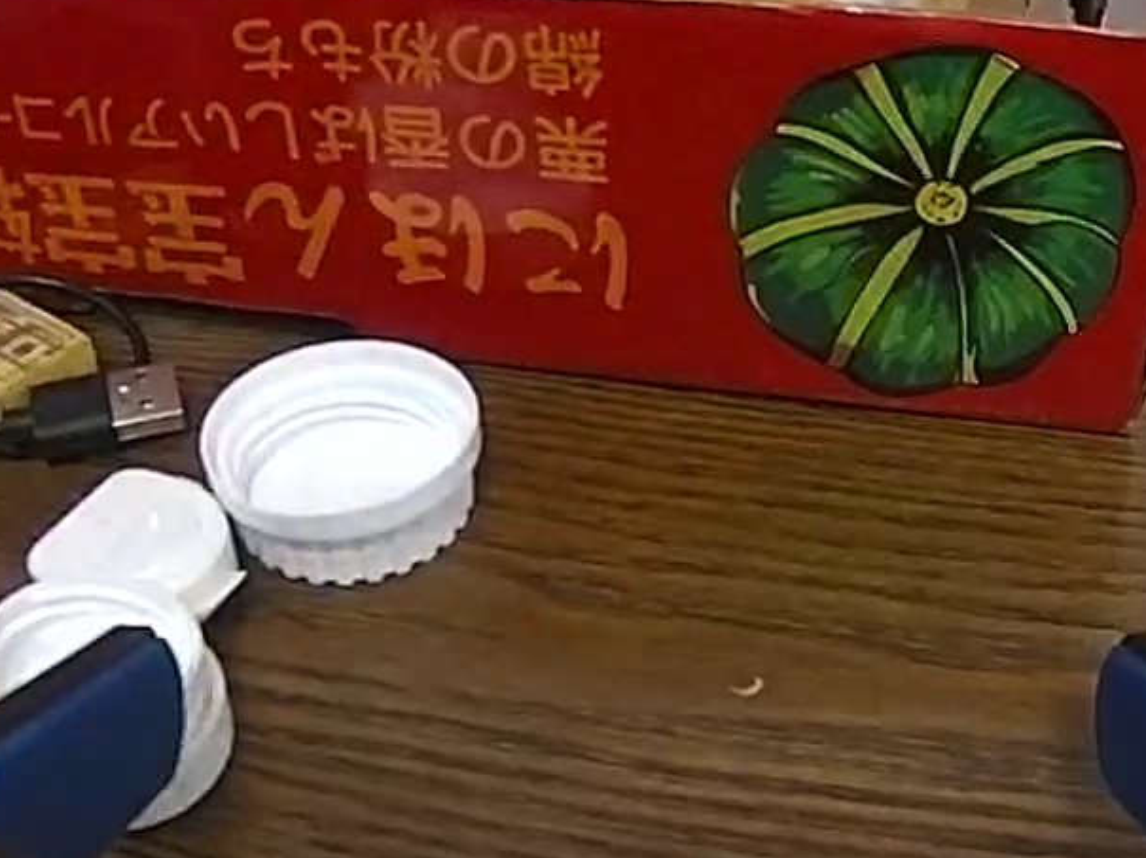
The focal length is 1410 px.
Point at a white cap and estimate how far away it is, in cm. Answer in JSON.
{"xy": [341, 459], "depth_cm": 19.9}
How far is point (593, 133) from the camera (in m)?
0.208
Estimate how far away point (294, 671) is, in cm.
18.4
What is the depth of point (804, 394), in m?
0.229
